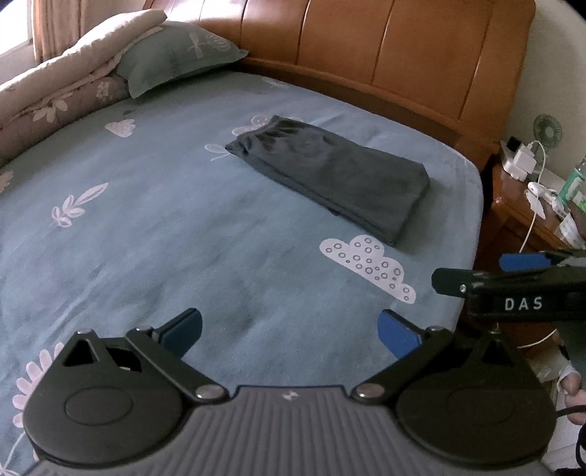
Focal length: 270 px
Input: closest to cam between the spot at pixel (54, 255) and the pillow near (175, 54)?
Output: the spot at pixel (54, 255)
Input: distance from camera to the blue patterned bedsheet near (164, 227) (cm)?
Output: 33 cm
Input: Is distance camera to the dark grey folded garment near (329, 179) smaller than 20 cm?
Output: no
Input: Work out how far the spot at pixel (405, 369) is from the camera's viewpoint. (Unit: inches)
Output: 3 in
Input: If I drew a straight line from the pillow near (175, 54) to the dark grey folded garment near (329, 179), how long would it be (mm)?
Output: 671 mm
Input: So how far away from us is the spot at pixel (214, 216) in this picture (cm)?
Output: 35 cm
